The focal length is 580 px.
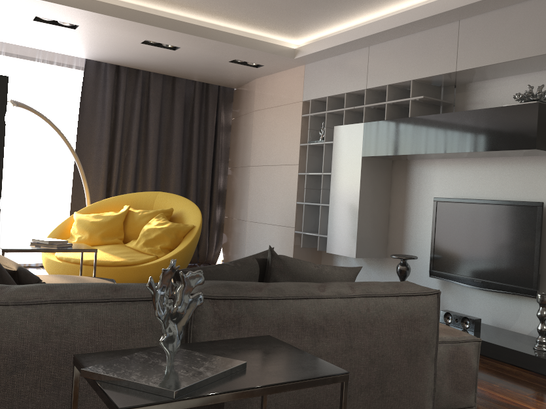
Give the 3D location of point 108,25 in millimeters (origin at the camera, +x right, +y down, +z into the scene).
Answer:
(-1482, -1643, 5513)

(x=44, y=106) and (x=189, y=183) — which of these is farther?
(x=189, y=183)

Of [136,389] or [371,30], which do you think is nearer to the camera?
[136,389]

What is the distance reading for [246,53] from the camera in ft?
20.0

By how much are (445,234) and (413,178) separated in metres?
0.77

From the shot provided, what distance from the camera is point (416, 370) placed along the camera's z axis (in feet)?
7.41

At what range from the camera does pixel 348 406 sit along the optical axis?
2132 millimetres

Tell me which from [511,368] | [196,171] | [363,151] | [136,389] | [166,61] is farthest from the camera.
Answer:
[196,171]

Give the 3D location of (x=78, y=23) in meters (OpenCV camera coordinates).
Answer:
(-1.76, -1.66, 5.57)

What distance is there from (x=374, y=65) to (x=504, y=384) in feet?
10.2

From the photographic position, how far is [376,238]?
5483mm

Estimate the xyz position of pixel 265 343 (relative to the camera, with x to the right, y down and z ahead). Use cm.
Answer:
(-2, 44, 182)

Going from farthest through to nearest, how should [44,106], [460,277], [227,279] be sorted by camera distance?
[44,106], [460,277], [227,279]

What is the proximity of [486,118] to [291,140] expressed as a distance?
2.80 metres

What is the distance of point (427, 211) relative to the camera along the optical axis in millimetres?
5085

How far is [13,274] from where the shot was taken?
296 centimetres

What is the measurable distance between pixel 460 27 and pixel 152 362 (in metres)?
3.76

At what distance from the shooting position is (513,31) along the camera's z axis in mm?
3881

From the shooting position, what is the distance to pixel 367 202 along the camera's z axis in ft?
17.8

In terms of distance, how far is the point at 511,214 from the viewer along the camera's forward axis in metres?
4.12

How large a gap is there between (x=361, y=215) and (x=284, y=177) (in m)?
1.47

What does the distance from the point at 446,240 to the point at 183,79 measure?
4.56m

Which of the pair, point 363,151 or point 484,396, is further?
point 363,151
